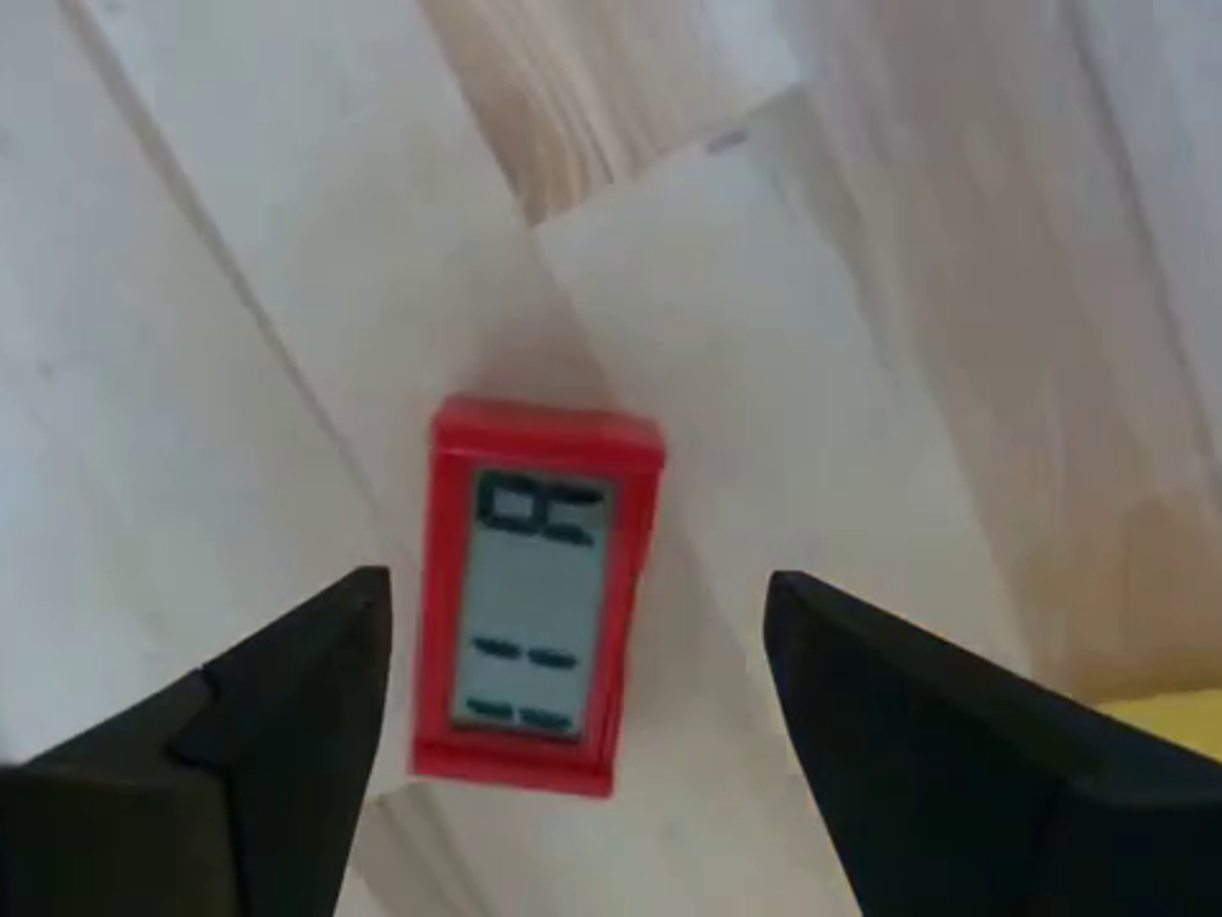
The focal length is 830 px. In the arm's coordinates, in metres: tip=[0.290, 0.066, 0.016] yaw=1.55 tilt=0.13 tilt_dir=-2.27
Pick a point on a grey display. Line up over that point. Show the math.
Grey display: at (538, 625)
Spot straight below the gripper: (583, 550)
Gap right in the image ~ -0.007 m
Gap up in the image ~ -0.013 m
Image right, in the arm's axes = (cos(yaw), sin(yaw)) = (cos(1.55), sin(1.55)) = (0.021, 1.000)
Image up, in the arm's axes = (-sin(yaw), cos(yaw)) = (-1.000, 0.021)
Move = gap right * image right + gap up * image up = -0.007 * (0.021, 1.000) + (-0.013) * (-1.000, 0.021) = (0.013, -0.007) m
Target = tip + move = (0.290, 0.066) + (0.013, -0.007) = (0.303, 0.059) m
Length of the move = sqrt(0.013**2 + (-0.007)**2) = 0.015 m
Lined up to begin with (within 0.02 m)? 0.015 < 0.02, so yes
